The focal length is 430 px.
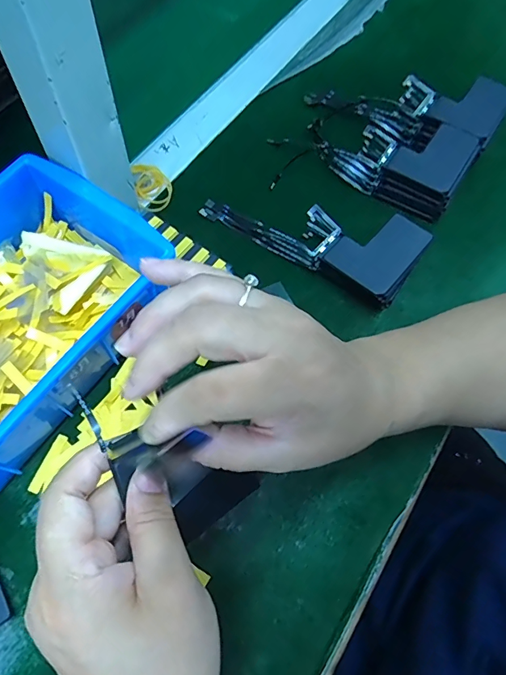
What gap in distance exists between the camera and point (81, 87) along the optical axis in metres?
0.260

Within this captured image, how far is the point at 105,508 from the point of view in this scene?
181 mm

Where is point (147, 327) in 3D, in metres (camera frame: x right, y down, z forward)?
(-0.044, -0.004, 0.180)

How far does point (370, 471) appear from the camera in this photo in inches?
11.62

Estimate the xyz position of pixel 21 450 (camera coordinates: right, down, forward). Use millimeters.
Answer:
(-153, 75, 281)

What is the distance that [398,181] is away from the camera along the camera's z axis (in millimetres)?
381

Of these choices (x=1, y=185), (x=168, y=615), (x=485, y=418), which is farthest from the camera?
(x=1, y=185)

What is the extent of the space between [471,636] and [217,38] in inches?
79.12

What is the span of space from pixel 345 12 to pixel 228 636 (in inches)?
24.18

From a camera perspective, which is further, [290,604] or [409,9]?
[409,9]

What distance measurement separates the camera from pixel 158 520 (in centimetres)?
17.6

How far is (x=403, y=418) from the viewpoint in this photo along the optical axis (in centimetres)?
21.3

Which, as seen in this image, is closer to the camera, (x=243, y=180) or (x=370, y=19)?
(x=243, y=180)

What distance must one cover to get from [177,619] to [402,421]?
0.134 metres

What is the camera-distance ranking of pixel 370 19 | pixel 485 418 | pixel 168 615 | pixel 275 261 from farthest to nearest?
pixel 370 19, pixel 275 261, pixel 485 418, pixel 168 615

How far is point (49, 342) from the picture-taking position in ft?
0.956

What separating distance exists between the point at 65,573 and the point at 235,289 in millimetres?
125

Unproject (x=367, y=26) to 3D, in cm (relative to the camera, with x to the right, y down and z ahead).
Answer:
(12.7, -34.5, 50.9)

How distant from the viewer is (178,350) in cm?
16.5

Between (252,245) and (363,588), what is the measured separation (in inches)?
10.31

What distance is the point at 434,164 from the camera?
1.333 feet

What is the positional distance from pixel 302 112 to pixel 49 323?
1.032ft

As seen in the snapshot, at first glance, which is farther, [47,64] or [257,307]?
[47,64]
